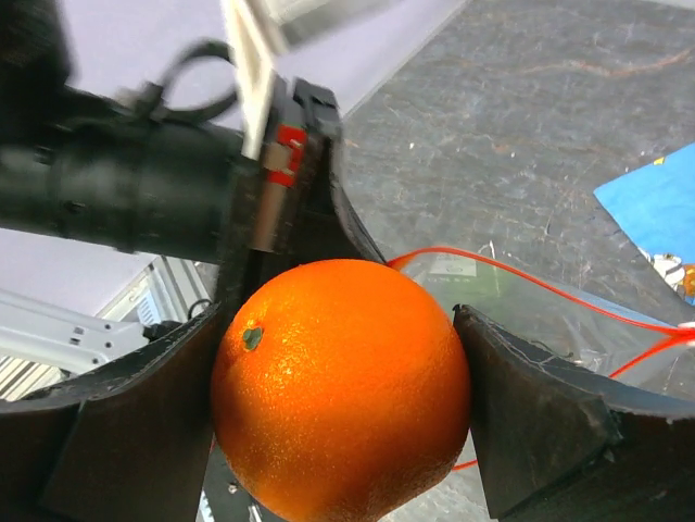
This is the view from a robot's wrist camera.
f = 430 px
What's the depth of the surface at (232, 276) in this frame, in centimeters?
15.6 cm
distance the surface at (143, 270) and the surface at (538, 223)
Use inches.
25.5 in
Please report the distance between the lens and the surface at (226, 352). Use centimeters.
11.3 cm
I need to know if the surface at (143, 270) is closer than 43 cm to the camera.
no
